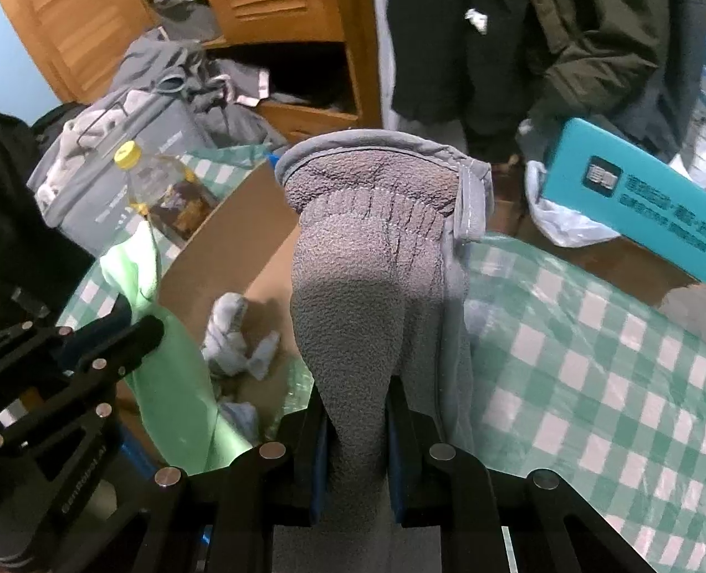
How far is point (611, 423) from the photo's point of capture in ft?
0.83

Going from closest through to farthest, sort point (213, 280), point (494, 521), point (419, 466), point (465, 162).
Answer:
point (494, 521) → point (419, 466) → point (465, 162) → point (213, 280)

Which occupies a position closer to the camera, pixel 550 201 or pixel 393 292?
pixel 393 292

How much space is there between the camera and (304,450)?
0.257 feet

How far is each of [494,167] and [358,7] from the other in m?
0.50

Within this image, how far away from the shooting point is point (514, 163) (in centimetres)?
75.0

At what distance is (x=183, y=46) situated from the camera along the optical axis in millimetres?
636

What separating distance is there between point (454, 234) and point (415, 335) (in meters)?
0.04

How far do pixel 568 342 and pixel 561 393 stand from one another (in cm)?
5.3

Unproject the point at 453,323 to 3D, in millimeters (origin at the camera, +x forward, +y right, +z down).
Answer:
(138, 42, 15)

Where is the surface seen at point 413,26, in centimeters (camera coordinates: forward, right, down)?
(40.5, 8.9, -39.9)

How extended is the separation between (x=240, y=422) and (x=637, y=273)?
0.63 m

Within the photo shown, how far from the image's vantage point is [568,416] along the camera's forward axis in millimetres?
267

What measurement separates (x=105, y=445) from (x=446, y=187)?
6.16 inches

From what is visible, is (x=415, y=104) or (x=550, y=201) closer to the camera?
(x=550, y=201)

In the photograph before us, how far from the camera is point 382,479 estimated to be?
0.315ft

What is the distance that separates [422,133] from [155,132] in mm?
555

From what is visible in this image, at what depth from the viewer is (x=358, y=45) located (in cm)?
59.4

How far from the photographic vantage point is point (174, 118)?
527 mm

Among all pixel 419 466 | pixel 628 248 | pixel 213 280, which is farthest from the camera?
pixel 628 248

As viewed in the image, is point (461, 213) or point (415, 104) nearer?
point (461, 213)

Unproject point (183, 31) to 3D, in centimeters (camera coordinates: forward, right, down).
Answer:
(76.1, -53.9, -82.0)

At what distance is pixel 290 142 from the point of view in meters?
0.94
